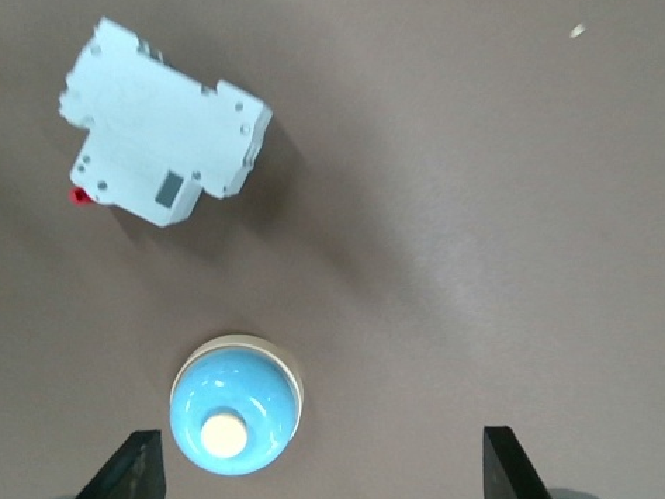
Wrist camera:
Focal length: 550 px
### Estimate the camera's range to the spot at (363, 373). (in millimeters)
275 mm from the camera.

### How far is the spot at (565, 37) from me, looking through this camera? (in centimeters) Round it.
It's 25 cm away.

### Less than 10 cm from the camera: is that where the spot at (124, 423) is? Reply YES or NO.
NO

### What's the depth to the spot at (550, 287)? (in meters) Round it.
I'd say 0.27 m.

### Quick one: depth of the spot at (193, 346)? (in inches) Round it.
11 in, roughly.

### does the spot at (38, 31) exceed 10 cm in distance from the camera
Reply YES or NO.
YES

